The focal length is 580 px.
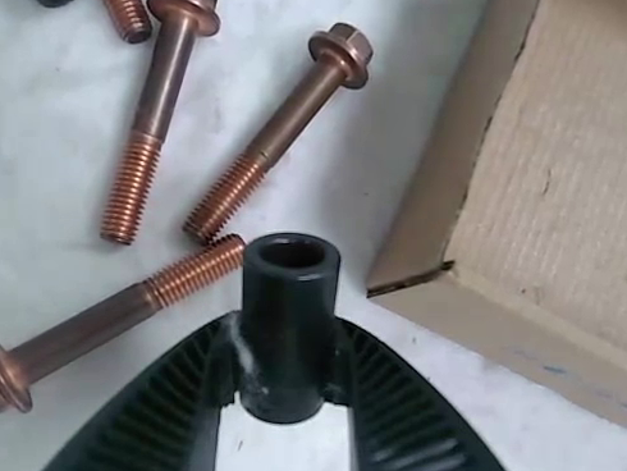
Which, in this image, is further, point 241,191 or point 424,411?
point 241,191

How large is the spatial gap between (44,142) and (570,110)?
18.3cm

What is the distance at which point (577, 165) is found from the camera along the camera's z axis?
21.6cm

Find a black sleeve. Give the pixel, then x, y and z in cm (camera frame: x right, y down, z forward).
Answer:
[289,324], at (-0.5, 1.8, 11.9)

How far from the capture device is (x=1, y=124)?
0.17 metres

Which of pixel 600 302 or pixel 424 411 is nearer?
pixel 424 411

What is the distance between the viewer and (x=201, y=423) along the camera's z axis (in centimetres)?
10.2

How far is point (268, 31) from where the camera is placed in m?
0.20

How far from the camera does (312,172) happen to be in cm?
19.5

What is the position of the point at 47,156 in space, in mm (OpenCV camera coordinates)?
(-78, -23, 173)

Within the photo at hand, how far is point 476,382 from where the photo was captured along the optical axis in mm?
201

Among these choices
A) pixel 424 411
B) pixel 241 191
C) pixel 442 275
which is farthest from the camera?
pixel 241 191

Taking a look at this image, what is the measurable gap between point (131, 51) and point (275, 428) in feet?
0.41

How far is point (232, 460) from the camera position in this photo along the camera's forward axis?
171 mm

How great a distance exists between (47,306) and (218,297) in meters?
0.05

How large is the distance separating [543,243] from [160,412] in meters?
0.15

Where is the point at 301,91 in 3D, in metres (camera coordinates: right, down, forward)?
(-0.004, -0.046, 0.186)

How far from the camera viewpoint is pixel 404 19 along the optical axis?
20.7 centimetres

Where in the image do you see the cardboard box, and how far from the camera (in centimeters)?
[586,197], 21.3 centimeters
